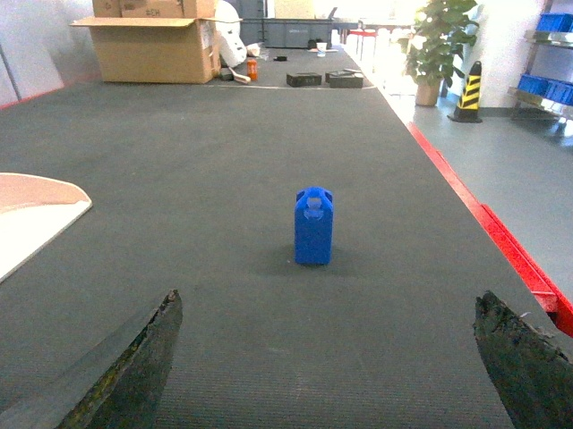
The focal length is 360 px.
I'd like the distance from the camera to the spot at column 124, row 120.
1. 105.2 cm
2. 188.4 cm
1

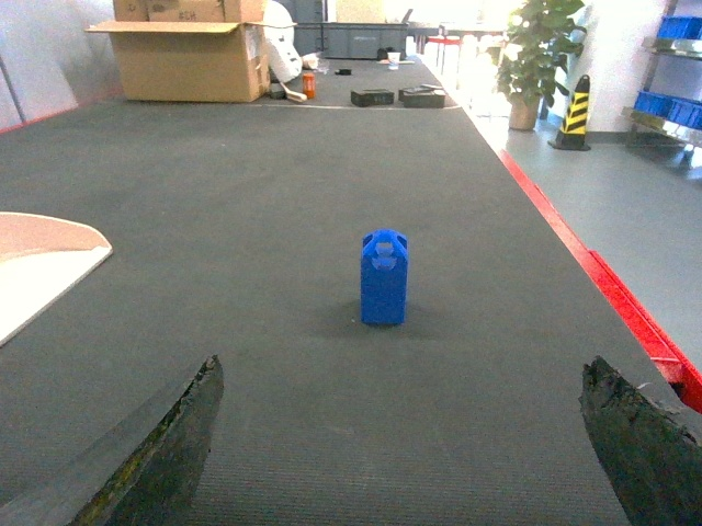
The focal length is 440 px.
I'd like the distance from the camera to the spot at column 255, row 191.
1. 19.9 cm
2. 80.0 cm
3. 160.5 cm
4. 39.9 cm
2

